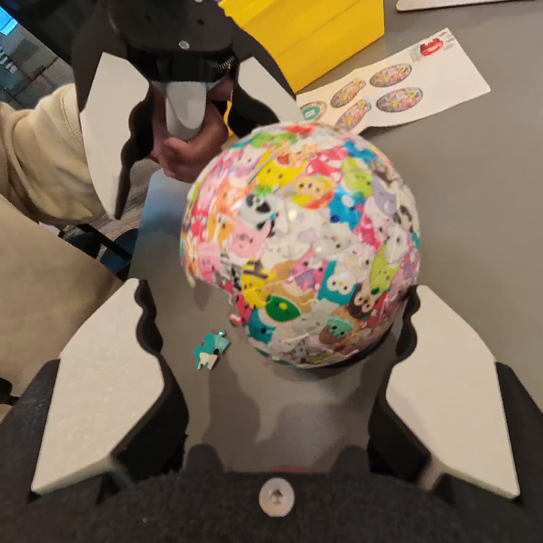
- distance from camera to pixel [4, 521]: 0.046 meters
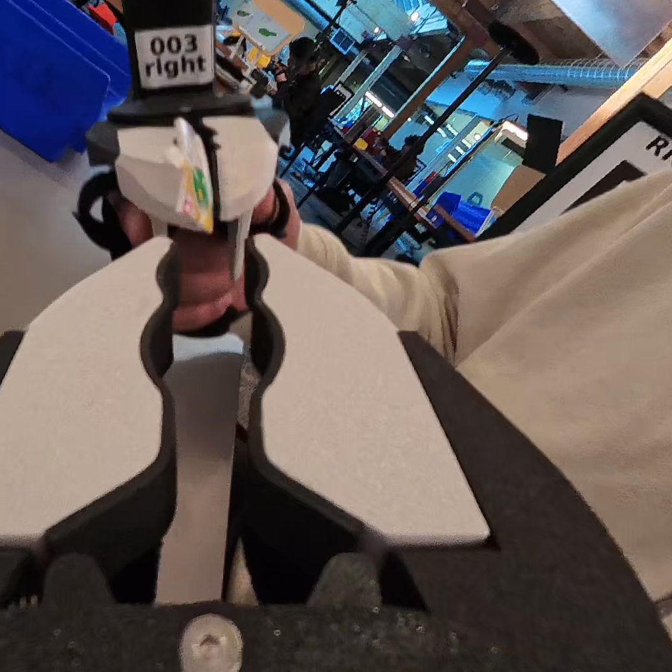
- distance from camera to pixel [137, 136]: 0.199 meters
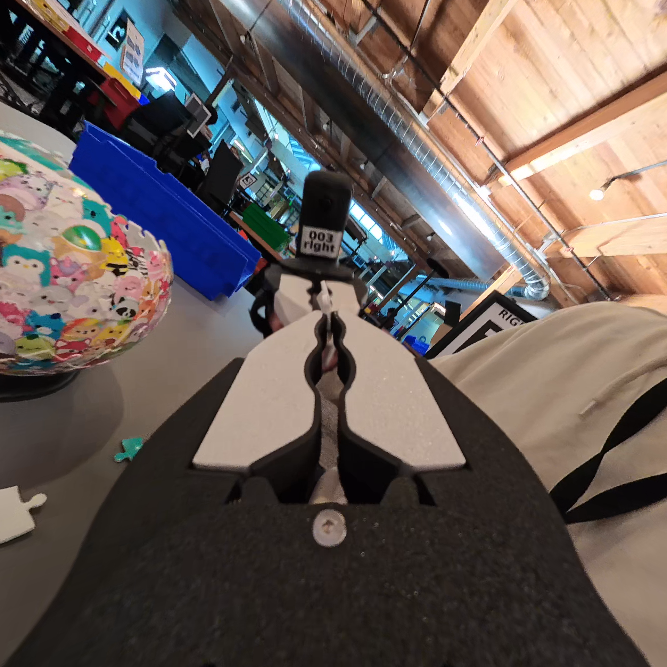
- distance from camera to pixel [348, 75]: 3.291 meters
